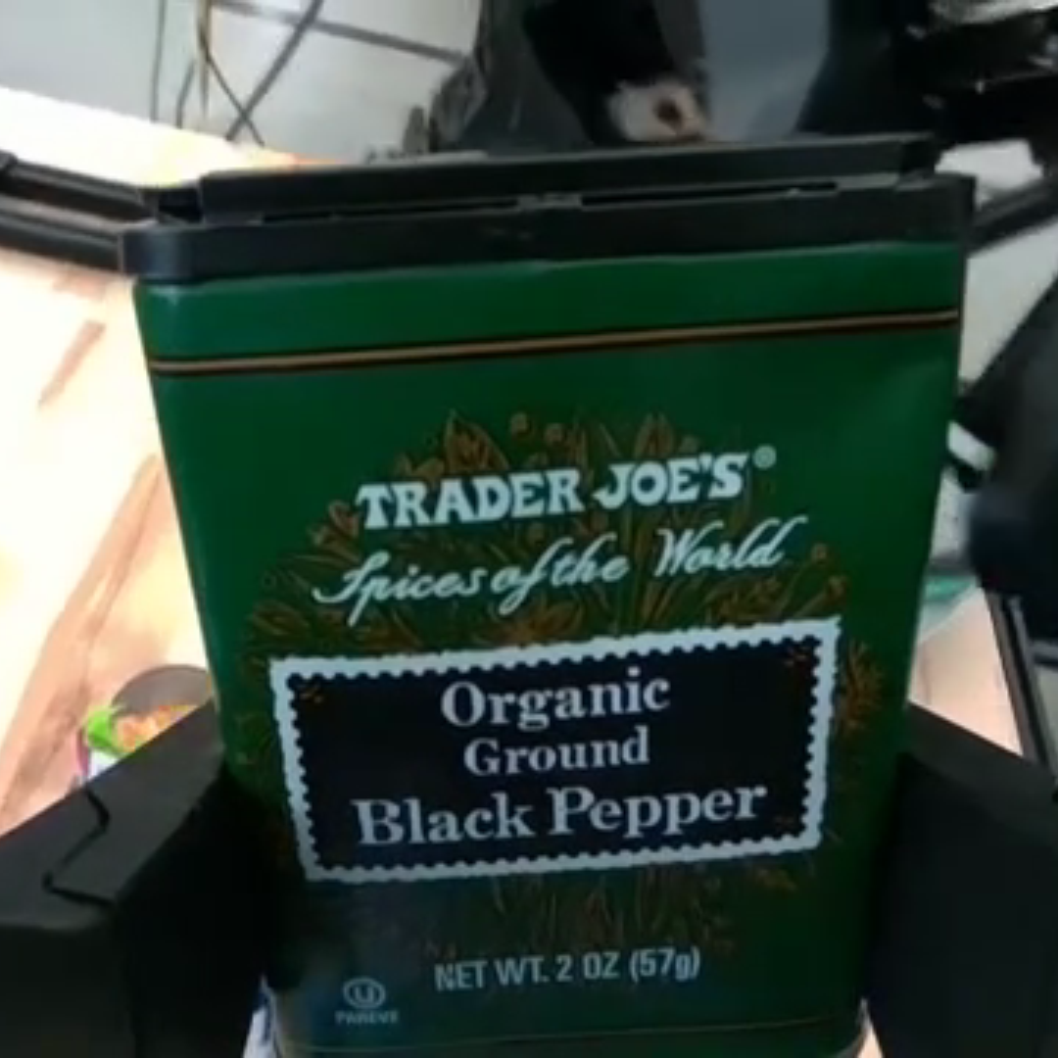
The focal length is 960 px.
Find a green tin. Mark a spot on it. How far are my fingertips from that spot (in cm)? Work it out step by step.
Where the fingertips would meet: pixel (537, 705), depth ≈ 11.0 cm
Green tin: pixel (553, 383), depth ≈ 6.4 cm
Ahead = object depth − fingertip depth = 6.4 − 11.0 = -4.6 cm
Right of the fingertips ≈ -0.3 cm
Down from the fingertips ≈ -2.9 cm
Straight-line distance = √(ahead² + right² + down²) = √((-4.6)² + (-0.3)² + (-2.9)²) = 5.4 cm
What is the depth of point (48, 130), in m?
0.71
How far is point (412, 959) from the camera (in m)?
0.08
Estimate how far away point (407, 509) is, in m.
0.07
